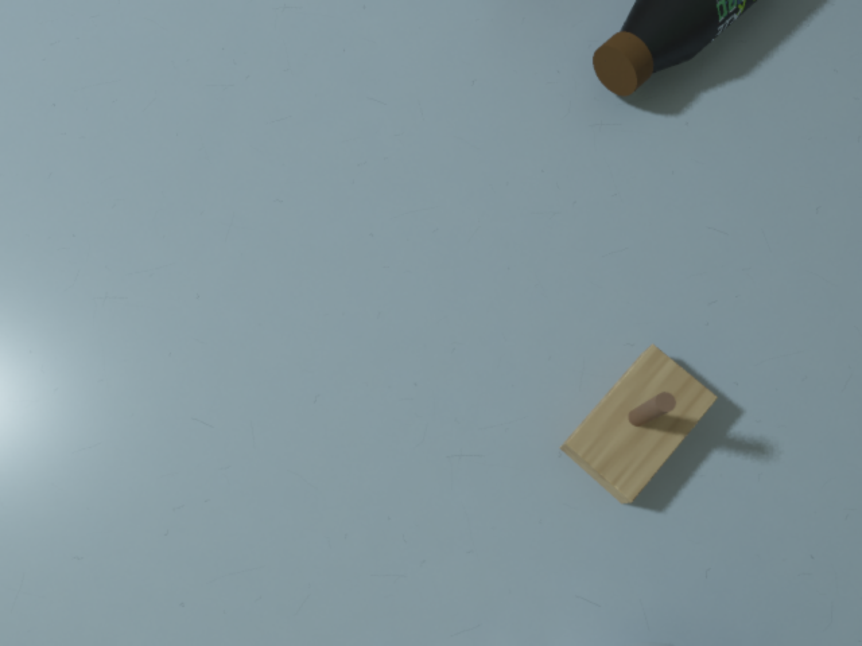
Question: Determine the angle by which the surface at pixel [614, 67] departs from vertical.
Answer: 0 degrees

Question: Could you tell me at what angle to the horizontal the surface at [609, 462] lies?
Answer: 0 degrees

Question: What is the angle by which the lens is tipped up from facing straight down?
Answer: 17 degrees

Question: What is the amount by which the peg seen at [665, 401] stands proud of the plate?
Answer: 0.04 m

